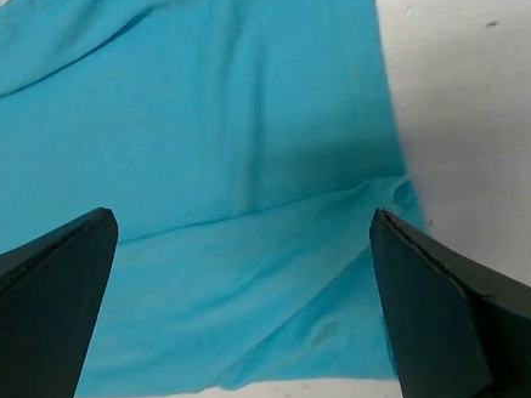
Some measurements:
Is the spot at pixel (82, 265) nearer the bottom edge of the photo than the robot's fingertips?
yes

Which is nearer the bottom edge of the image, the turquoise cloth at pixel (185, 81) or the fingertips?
the fingertips

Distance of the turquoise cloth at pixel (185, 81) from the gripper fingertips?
0.121 m

